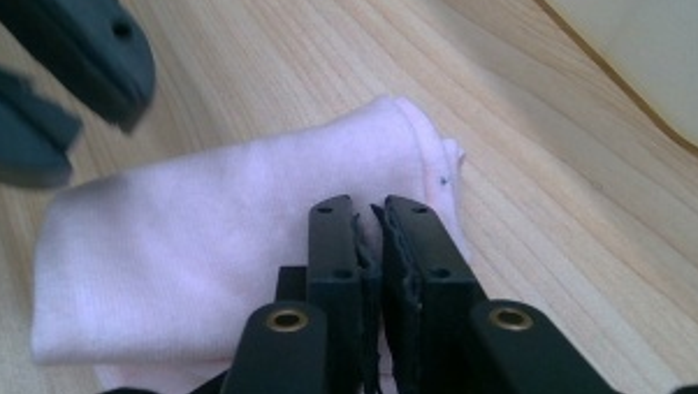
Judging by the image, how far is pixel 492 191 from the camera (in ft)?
0.481

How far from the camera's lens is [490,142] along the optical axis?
15.6 centimetres

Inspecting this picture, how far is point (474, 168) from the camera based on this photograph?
0.150 meters

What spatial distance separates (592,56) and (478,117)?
5.4 cm

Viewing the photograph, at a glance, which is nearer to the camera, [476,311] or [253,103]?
[476,311]

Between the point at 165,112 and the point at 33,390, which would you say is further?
the point at 165,112

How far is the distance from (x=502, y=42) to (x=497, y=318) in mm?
139

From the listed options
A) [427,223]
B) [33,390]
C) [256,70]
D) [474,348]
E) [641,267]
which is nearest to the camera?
[474,348]

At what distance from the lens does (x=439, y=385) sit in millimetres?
71

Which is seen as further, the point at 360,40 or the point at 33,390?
the point at 360,40

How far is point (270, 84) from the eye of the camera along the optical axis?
0.160m

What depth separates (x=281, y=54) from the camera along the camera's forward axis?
0.167 metres

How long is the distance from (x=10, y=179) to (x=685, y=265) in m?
0.158

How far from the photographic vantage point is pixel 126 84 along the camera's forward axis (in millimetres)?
79

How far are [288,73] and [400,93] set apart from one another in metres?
0.037

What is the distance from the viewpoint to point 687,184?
0.155 m

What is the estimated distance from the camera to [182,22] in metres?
0.171

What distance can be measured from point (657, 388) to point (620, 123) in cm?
8.2

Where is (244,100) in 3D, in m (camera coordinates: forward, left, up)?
(0.155, 0.032, 0.030)

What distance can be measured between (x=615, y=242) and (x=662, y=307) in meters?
0.020

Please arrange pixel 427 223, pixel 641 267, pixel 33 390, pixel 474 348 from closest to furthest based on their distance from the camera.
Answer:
pixel 474 348
pixel 427 223
pixel 33 390
pixel 641 267

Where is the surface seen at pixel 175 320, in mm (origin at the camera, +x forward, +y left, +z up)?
(87, 31, -22)

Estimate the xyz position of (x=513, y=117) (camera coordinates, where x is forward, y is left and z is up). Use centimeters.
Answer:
(16.2, -5.2, 2.5)
